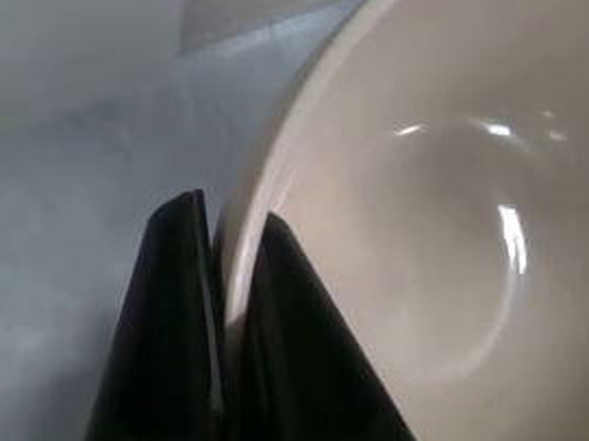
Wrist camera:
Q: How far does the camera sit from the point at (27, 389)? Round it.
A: 66 cm.
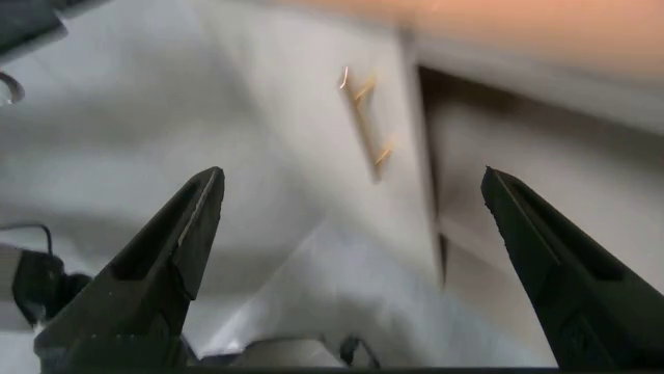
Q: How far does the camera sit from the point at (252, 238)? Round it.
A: 93 cm.
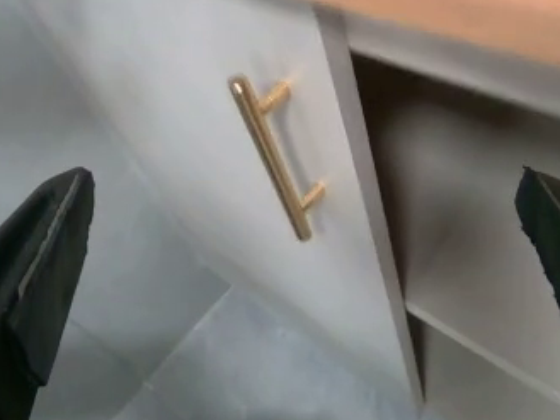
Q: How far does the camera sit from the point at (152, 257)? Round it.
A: 92 cm.
